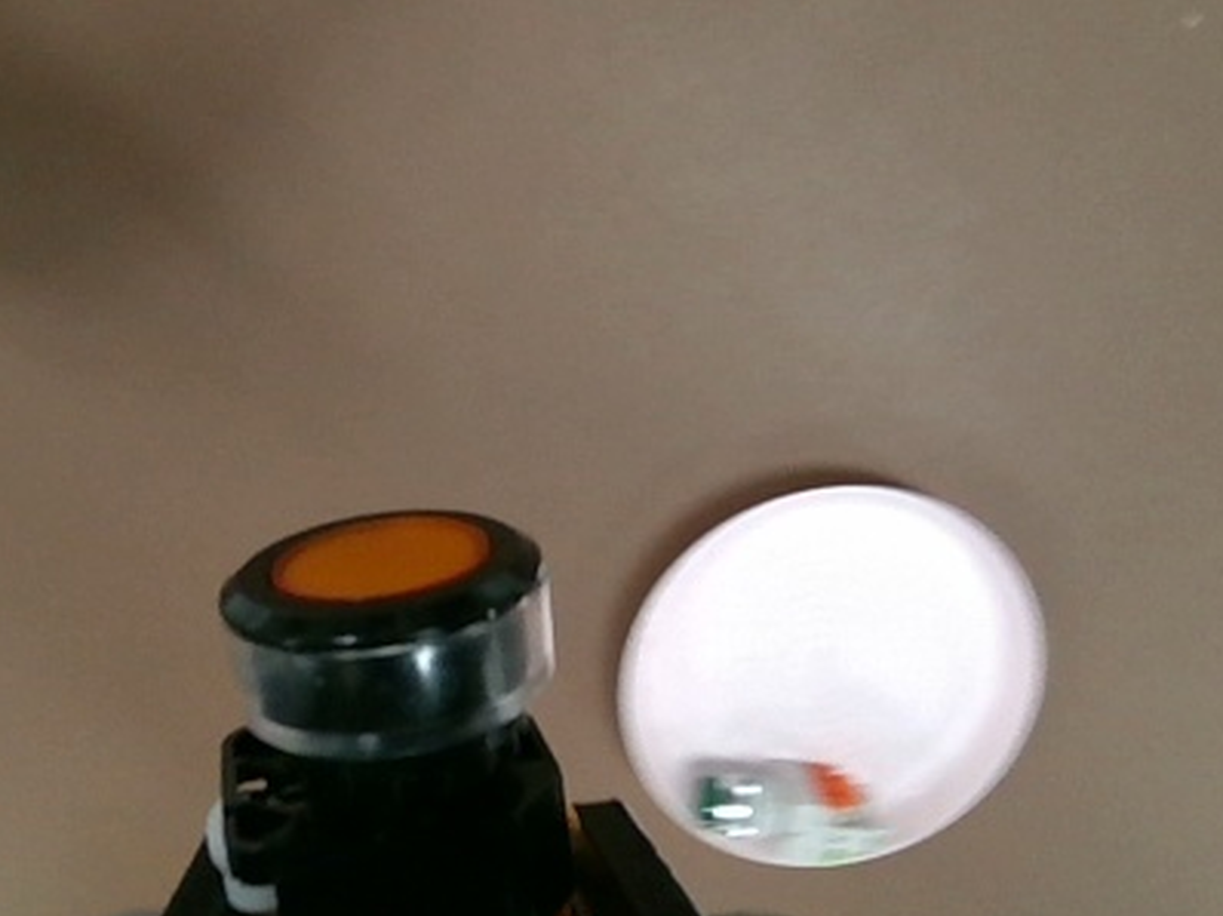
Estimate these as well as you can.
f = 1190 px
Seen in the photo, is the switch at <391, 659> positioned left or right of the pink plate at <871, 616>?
left
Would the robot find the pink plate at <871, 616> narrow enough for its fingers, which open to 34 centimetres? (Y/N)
Y
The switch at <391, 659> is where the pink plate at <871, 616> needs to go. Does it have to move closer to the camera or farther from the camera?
closer
